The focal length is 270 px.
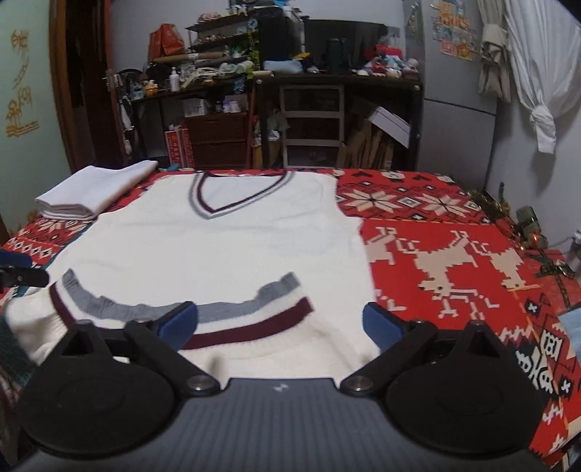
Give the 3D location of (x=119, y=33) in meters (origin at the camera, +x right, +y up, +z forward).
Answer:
(-1.559, 1.977, 1.670)

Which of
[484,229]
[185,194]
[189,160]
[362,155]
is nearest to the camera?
[484,229]

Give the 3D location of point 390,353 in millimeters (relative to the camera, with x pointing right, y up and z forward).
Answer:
(30, -32, 66)

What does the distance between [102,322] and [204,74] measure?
1847mm

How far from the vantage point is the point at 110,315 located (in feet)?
0.711

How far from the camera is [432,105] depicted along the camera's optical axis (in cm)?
119.4

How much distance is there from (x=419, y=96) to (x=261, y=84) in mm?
916

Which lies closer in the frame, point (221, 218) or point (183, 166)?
point (221, 218)

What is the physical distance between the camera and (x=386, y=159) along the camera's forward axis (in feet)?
5.022

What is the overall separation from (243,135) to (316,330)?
5.606 ft

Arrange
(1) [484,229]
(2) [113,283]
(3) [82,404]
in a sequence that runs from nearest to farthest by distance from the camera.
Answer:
1. (3) [82,404]
2. (2) [113,283]
3. (1) [484,229]

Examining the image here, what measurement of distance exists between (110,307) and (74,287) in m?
0.078

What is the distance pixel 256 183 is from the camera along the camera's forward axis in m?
0.486

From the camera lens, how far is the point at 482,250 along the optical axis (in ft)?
0.923

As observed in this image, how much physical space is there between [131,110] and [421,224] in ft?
7.159

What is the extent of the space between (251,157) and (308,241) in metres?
1.569

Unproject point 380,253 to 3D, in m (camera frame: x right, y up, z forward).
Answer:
(0.115, -0.018, 0.297)

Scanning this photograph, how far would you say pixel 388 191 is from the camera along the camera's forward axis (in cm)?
44.1

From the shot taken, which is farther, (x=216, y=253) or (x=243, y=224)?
(x=243, y=224)

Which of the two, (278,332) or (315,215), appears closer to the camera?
(278,332)

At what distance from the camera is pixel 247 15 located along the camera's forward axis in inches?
56.89

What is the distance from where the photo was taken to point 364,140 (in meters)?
1.517

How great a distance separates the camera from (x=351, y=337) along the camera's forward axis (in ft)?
0.614
